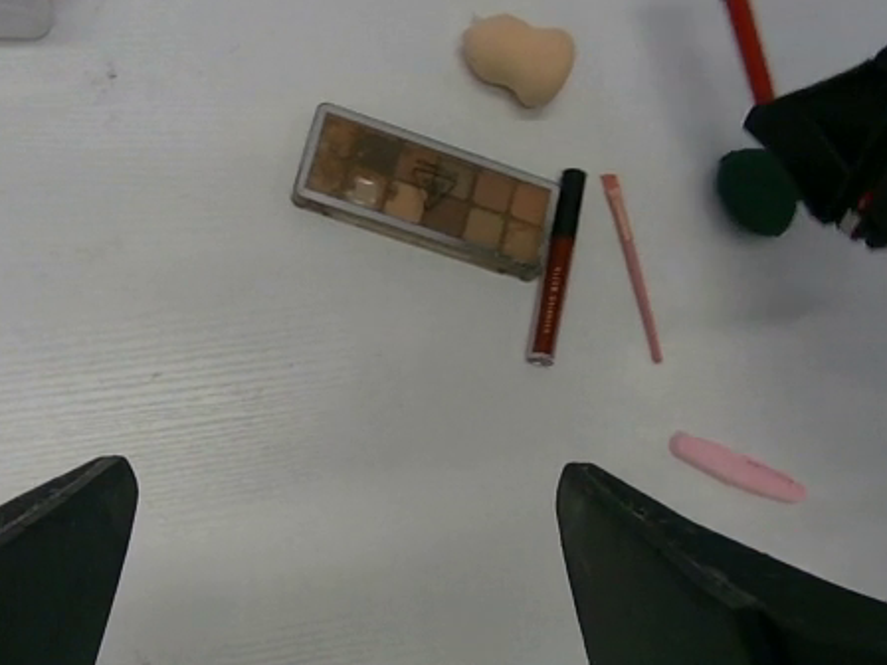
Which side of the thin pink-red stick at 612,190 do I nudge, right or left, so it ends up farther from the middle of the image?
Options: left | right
left
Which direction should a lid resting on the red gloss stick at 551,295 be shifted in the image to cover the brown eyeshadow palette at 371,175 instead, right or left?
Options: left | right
left
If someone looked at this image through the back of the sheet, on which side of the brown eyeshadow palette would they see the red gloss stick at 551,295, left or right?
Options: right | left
left
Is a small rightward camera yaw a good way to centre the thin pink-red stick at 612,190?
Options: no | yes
yes
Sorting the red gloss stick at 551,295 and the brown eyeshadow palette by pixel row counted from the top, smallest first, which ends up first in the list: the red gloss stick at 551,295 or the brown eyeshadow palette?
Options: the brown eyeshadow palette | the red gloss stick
the brown eyeshadow palette
